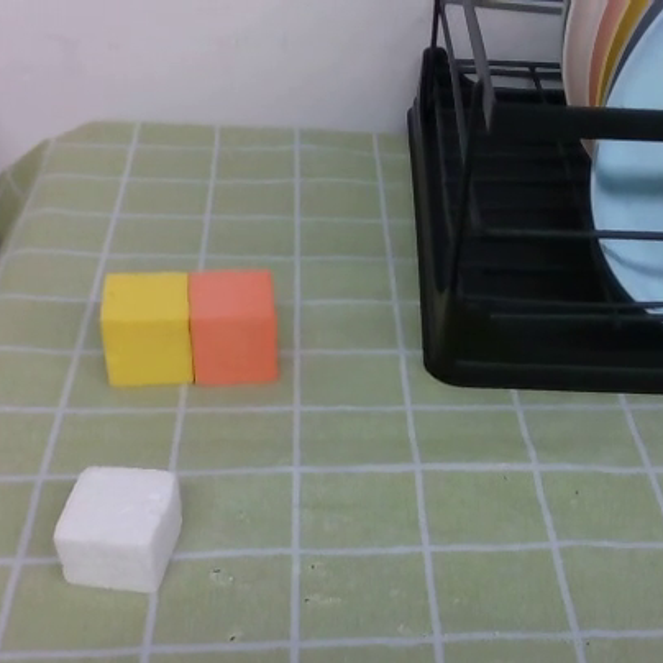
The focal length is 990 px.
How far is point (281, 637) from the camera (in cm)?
35.2
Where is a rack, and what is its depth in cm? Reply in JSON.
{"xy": [525, 310], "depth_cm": 46.2}
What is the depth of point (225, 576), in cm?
37.2
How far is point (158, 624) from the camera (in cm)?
35.4
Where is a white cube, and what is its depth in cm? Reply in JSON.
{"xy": [117, 529], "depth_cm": 35.3}
